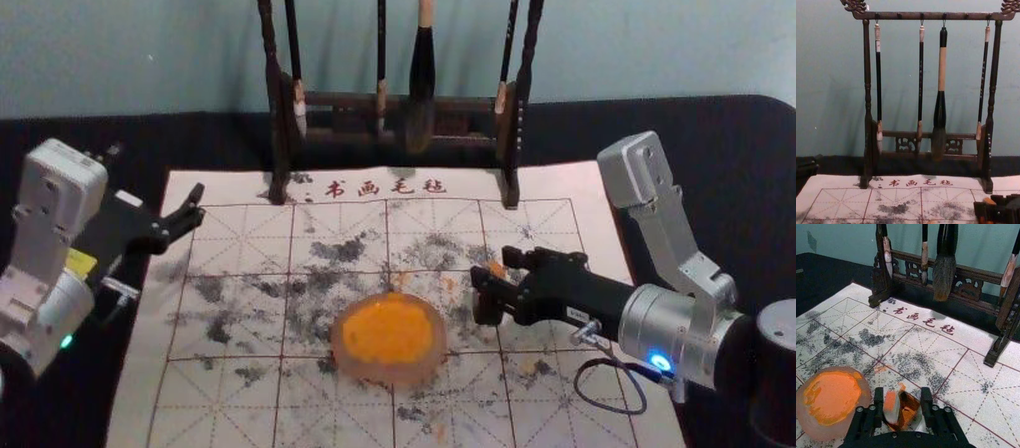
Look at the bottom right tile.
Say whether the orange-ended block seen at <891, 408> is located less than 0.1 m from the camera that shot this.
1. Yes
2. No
2. No
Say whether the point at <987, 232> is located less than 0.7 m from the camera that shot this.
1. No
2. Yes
2. Yes
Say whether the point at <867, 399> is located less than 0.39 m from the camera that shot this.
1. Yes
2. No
1. Yes
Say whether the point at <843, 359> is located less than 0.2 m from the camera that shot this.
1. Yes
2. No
2. No
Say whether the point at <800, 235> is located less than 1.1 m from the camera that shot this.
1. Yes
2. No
1. Yes
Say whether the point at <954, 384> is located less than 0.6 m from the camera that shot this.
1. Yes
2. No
1. Yes
